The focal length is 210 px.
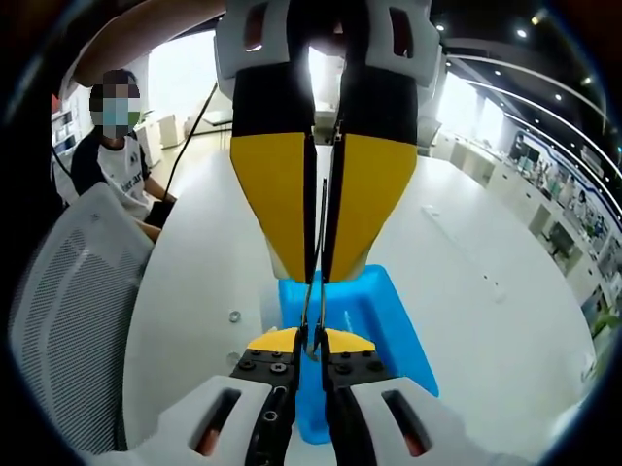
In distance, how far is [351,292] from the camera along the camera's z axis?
0.244 meters

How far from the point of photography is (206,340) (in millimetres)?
187

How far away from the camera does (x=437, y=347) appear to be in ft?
0.649

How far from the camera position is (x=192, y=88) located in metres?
2.717

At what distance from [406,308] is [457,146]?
3069 mm

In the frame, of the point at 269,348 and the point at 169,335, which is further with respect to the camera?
the point at 169,335

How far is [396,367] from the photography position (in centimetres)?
17.5

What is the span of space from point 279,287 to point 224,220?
21.6 cm

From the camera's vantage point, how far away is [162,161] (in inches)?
97.12

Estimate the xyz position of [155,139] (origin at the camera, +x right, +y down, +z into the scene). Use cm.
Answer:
(-258.9, -160.7, 233.2)

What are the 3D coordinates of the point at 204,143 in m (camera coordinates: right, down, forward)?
(-1.982, -1.720, 3.094)

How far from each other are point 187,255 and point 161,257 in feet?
0.161

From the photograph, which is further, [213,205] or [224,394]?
[213,205]

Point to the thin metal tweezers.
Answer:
(323,228)

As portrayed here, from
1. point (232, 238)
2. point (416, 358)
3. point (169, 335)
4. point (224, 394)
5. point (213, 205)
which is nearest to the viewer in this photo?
point (224, 394)

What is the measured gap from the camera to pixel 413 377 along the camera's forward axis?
0.484 ft

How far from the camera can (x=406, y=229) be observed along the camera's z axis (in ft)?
1.238

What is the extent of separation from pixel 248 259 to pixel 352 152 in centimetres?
26.6
